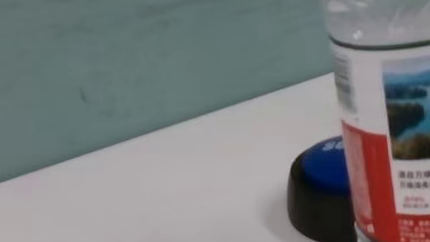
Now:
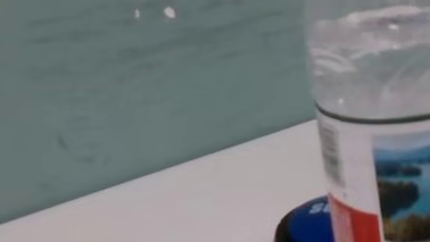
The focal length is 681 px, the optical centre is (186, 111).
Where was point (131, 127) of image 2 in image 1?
[149, 82]
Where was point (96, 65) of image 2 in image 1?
[115, 22]
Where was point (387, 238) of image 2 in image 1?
[395, 156]
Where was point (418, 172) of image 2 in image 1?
[424, 93]
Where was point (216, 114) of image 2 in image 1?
[230, 69]
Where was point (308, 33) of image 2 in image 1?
out of view
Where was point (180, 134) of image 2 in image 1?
[196, 89]
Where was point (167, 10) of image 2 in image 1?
out of view
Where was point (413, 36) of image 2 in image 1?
out of view
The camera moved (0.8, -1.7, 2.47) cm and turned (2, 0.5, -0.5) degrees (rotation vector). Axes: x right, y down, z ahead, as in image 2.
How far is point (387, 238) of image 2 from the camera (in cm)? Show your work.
In image 1: (395, 156)
Lens distortion: small
Corrected for the turn = (395, 156) rotated by (-2, -0.5, 0.5) degrees = (389, 182)
Shift in y = 182 - 238 = -56 px
Pixels from centre = 182 - 111 = 71 px
Depth = (focal length * move down - pixels from centre * move ahead) / shift = (681 * (-1.7) - 71 * 2.47) / (-56) = (-1157.7 - 175.37) / (-56) = -1333.07 / (-56) = 23.8 cm
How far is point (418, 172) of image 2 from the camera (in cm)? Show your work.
In image 1: (424, 93)
Lens distortion: small
Corrected for the turn = (424, 93) rotated by (-2, -0.5, 0.5) degrees = (417, 119)
Shift in y = 119 - 172 = -53 px
Pixels from centre = 119 - 111 = 8 px
Depth = (focal length * move down - pixels from centre * move ahead) / shift = (681 * (-1.7) - 8 * 2.47) / (-53) = (-1157.7 - 19.76) / (-53) = -1177.46 / (-53) = 22.2 cm
